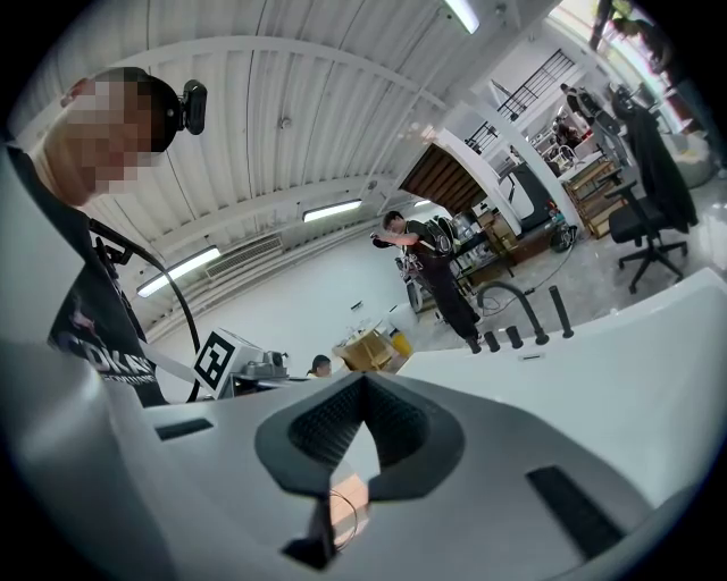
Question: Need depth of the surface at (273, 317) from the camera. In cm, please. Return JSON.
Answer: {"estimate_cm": 264.2}

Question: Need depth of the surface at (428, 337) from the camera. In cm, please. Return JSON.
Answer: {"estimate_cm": 237.7}

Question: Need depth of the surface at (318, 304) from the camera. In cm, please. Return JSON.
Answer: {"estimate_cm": 301.8}

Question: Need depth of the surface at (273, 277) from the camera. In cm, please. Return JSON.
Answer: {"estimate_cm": 284.8}

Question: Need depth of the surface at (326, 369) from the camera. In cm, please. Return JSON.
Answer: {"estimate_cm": 156.9}

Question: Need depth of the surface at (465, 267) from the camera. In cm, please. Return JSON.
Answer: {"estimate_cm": 277.6}

